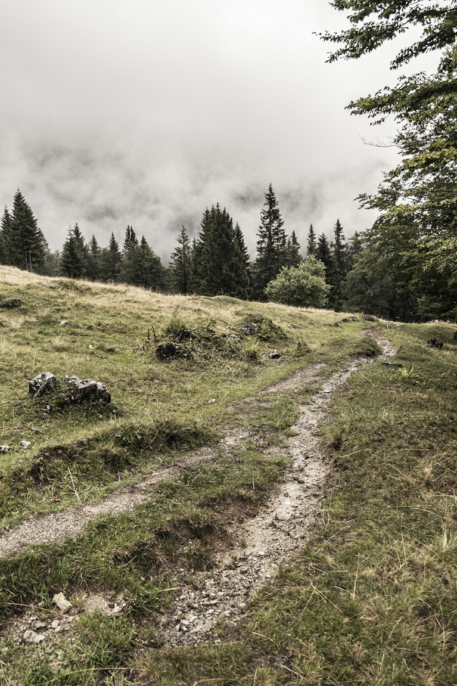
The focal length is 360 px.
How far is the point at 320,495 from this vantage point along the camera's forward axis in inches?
294

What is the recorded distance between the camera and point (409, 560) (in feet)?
17.1

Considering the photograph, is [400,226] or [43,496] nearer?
[43,496]

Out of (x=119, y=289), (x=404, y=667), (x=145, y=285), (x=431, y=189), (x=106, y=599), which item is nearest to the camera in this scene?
(x=404, y=667)

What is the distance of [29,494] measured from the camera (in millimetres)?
6923

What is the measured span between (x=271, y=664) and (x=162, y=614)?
5.11 ft

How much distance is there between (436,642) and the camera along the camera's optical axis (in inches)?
159

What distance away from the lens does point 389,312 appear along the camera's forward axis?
74.8m

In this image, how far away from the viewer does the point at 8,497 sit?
6770 millimetres

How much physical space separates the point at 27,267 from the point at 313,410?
262 feet

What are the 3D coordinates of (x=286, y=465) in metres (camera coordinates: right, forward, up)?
(1.42, 8.78, -2.95)

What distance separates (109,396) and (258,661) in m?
8.11

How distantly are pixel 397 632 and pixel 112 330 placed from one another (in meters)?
17.4

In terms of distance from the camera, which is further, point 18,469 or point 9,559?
point 18,469

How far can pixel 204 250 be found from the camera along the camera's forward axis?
229ft

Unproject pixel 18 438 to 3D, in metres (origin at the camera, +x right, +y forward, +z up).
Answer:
(-5.07, 8.98, -2.29)

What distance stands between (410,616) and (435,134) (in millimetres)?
17556

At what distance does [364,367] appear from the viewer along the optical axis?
17.0 metres

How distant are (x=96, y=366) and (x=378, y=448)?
34.1 ft

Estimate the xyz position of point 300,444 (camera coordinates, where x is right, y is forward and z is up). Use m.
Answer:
(1.99, 9.87, -2.78)

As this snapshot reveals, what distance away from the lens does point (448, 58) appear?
31.3ft

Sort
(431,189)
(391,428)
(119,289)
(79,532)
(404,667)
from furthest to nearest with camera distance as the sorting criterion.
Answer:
(119,289) > (431,189) > (391,428) > (79,532) > (404,667)

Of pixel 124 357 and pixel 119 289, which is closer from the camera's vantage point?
pixel 124 357
